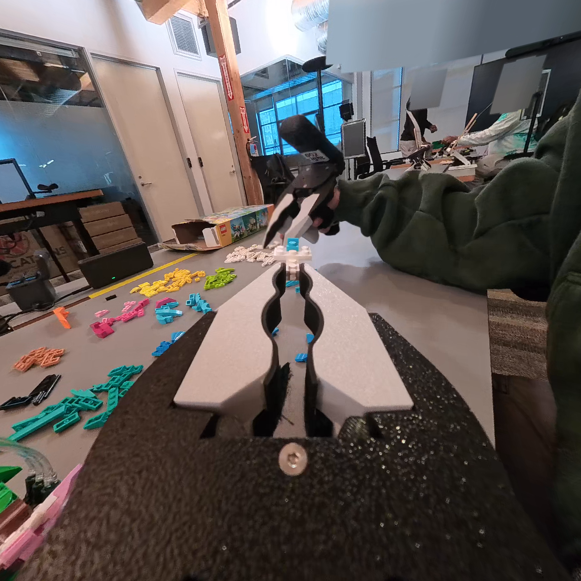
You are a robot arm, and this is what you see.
The camera is separated from the small white lego assembly at column 292, row 255 by 15.0 cm.
The camera is separated from the surface at column 338, row 370 by 7.3 cm.
The camera is separated from the surface at column 11, row 342 by 34.1 cm.
